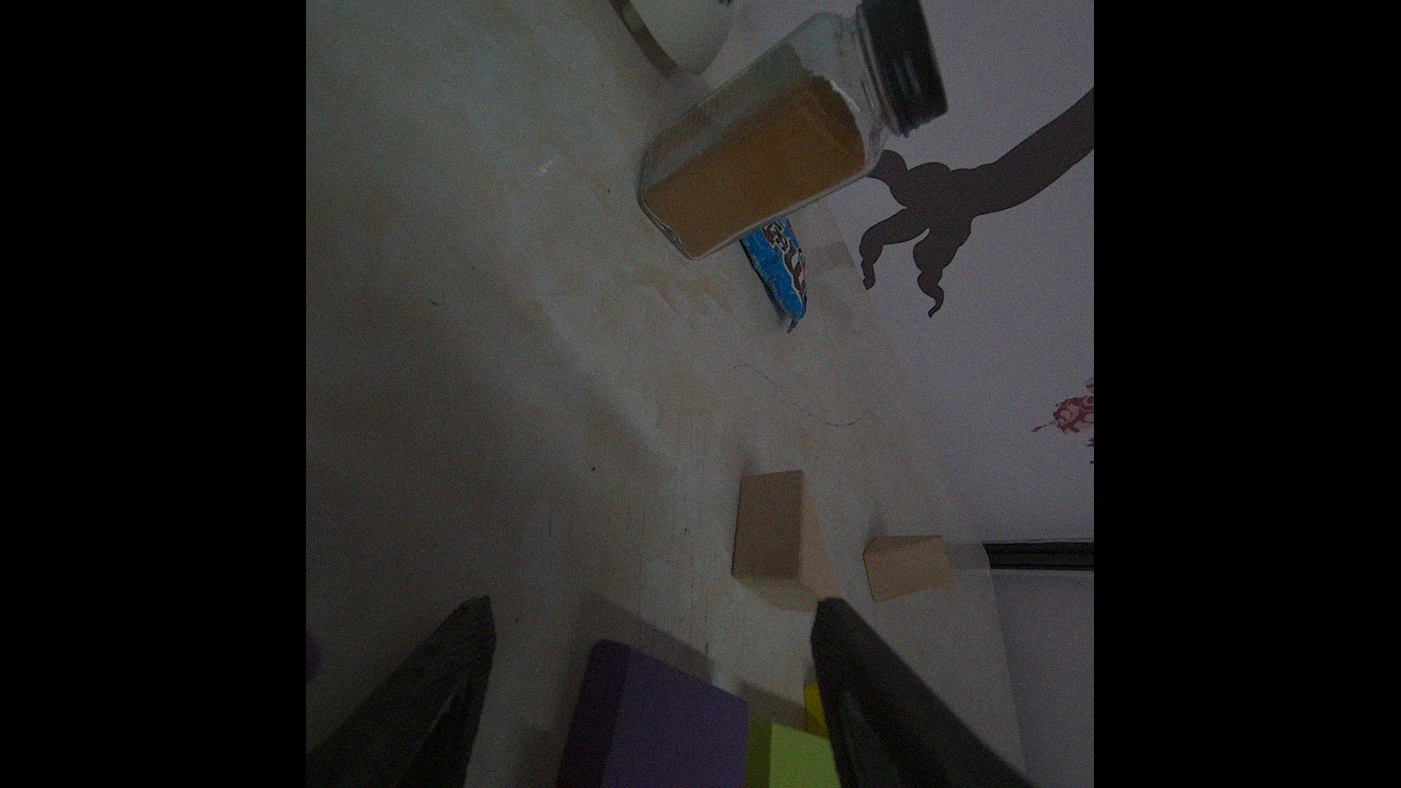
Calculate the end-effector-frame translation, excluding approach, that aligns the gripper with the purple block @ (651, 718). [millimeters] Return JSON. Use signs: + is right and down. {"right_mm": 2, "down_mm": 37}
